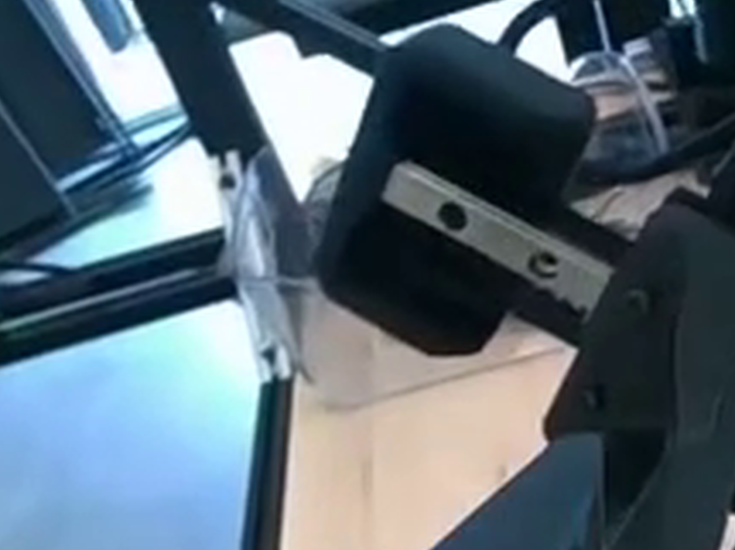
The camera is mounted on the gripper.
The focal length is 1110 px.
The point at (548, 510) and the point at (384, 66): which of them is farther from the lens? Answer: the point at (384, 66)
what depth is the point at (104, 87) at
Answer in cm. Answer: 352.0 cm
Can you see whether the point at (76, 35) or the point at (446, 220) is farther from the camera? Answer: the point at (76, 35)
How far into the scene is the point at (668, 223), counting from the camera, in cm? Answer: 19.0 cm
Estimate, in the real 3D scene, the distance from the point at (76, 35) to the point at (104, 87). Answer in cm. Answer: 15.9 cm
Quick sanity check: the point at (569, 145) more than 30 cm out from the camera? Write 1 for yes and 0 for no. Answer: 0
Not the pixel distance, the real one: how far is the point at (569, 145) from the point at (384, 66), in cm? Answer: 3.7 cm
